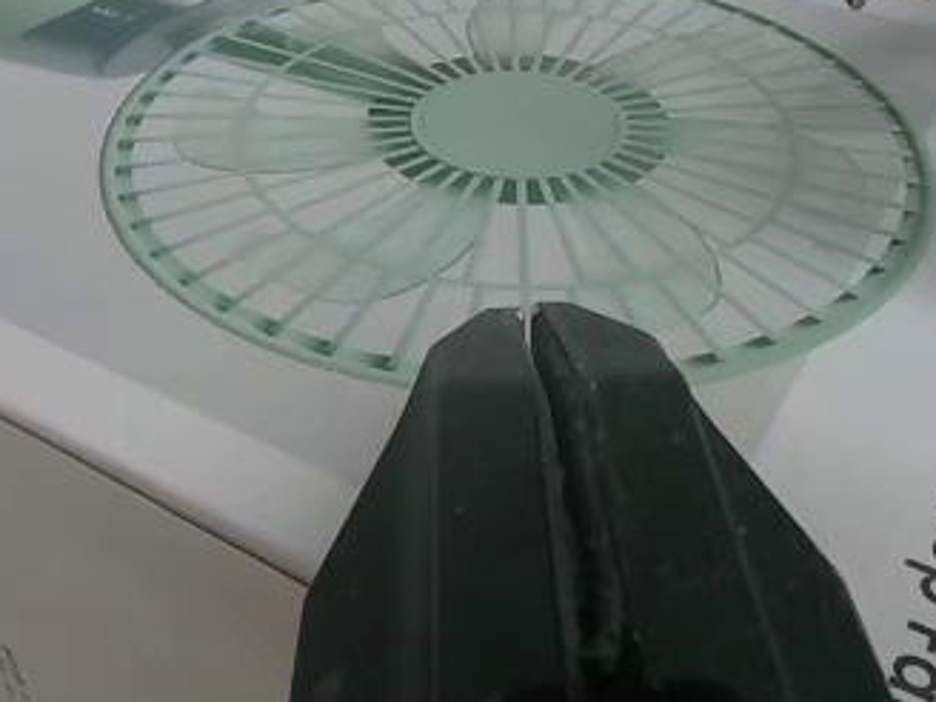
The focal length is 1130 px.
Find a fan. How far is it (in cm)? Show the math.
Position in the image: (375, 164)
Edges: (104, 179), (925, 172)
Size in pixels = √((925 − 104)² + (179 − 172)²) = 821 px
Real size ≈ 10.4 cm
Depth = focal length × real size ÷ size in pixels = 1130 × 10.4 ÷ 821 = 14.3 cm
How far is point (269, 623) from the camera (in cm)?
10.8
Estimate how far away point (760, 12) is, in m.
0.185
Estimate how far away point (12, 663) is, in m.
0.154
